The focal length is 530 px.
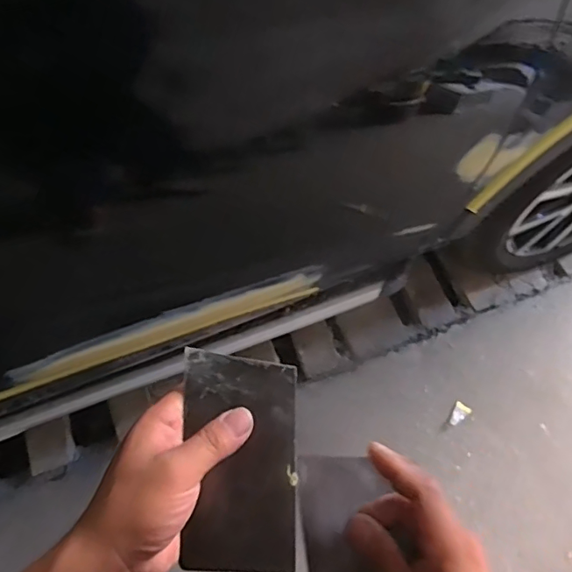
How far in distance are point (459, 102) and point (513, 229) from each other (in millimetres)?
502

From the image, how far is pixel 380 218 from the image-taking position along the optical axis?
104.7 cm

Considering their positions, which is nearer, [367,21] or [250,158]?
[367,21]

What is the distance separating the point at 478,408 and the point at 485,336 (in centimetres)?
21.7

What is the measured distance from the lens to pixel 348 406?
53.32 inches

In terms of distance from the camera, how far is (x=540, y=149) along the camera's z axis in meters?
0.90

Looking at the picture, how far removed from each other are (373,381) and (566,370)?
49.4cm

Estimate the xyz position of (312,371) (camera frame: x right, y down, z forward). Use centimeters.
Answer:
(7.4, 24.2, 148.1)

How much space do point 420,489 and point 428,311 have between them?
1236 mm

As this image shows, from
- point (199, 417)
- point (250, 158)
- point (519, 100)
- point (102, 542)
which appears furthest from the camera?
point (250, 158)

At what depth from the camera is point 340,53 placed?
0.86 metres

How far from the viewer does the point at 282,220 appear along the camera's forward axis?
0.99 m

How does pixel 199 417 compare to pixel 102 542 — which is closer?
pixel 102 542

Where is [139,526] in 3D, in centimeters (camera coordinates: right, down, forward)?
(-7.9, 13.0, 28.3)

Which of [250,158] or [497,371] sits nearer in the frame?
[250,158]

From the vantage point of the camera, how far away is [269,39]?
32.26 inches

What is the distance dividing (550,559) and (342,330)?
2.380 feet

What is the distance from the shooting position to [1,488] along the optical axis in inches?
51.33

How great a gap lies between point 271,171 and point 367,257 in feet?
1.06

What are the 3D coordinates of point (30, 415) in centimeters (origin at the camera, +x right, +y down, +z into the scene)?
(-51.3, 26.0, 104.9)

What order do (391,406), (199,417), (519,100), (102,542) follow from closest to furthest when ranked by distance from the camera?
1. (102,542)
2. (199,417)
3. (519,100)
4. (391,406)

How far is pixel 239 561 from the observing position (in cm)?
32.6

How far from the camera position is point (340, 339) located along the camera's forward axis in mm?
1498
